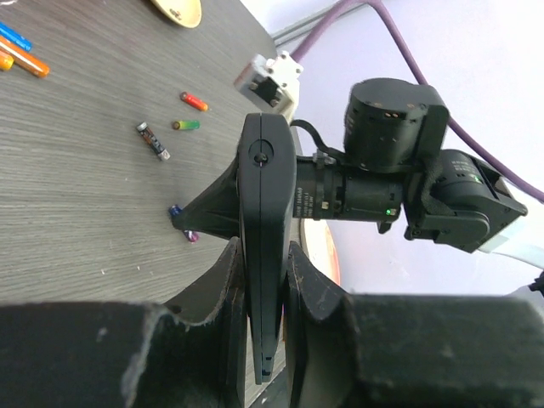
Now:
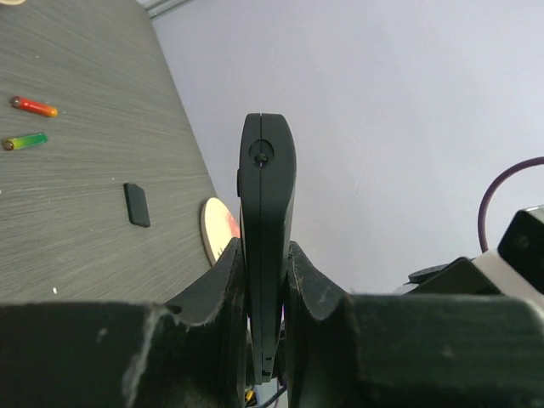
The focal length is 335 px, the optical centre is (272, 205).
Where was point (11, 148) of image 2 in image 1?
[177, 127]
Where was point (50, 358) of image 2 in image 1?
on the gripper
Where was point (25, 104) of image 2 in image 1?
[189, 98]
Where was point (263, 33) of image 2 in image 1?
[376, 58]
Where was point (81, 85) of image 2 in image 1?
[223, 91]
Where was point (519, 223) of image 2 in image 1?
moved
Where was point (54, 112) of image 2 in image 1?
[205, 107]
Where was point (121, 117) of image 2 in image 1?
hidden
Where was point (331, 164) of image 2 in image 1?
hidden
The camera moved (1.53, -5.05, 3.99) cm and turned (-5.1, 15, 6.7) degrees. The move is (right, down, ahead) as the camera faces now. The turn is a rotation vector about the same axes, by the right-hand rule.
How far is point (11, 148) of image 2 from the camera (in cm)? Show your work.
In image 1: (177, 127)
Lens distortion: small
Corrected for the turn = (177, 127) rotated by (5.1, -15, -6.7) degrees = (56, 102)
Shift in y = 102 − 148 = -46 px
Pixels from centre = 102 − 205 = -103 px
Depth = (focal length × move down − pixels from centre × move ahead) / shift = (335 × (-5.05) − (-103) × 3.99) / (-46) = (-1691.75 − (-410.97)) / (-46) = -1280.78 / (-46) = 27.8 cm
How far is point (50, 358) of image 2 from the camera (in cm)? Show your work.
In image 1: it moves with the camera, so can't triangulate
Depth by eye ≈ 3.0 cm
